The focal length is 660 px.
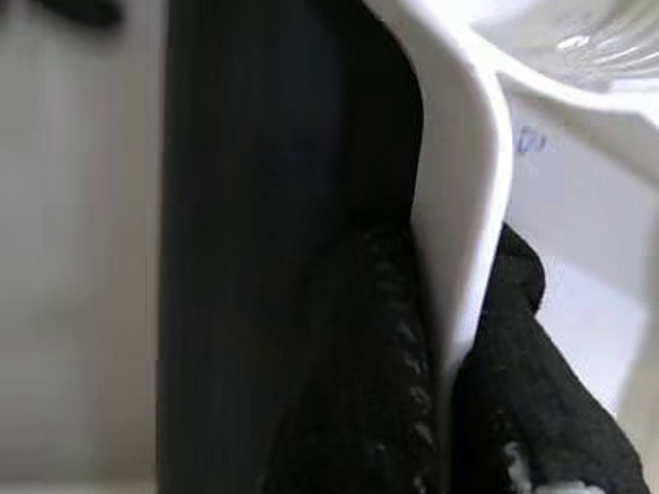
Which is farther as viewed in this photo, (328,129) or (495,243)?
(328,129)

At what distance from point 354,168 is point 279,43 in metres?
0.021

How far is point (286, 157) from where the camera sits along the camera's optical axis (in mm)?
96

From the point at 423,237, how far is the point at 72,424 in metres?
0.905

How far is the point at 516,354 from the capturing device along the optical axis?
0.207ft

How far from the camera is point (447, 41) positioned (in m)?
0.067

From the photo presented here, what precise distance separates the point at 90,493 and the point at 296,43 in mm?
898

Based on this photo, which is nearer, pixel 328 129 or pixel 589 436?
pixel 589 436

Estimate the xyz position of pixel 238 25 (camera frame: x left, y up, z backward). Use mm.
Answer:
(13, 31, -91)

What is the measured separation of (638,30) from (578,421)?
0.070 metres

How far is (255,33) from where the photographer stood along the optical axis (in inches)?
3.59

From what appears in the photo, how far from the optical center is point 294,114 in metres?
0.094

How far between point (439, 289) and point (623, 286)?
0.297 ft

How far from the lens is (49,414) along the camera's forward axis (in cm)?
87.5

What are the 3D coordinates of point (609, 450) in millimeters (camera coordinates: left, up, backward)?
(-26, -19, -60)

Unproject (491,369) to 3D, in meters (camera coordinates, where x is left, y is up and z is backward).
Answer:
(-0.015, -0.012, -0.063)

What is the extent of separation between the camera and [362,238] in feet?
0.255

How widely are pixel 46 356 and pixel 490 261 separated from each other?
87.0 cm

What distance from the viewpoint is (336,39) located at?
0.090 metres

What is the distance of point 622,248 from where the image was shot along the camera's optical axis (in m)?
0.139
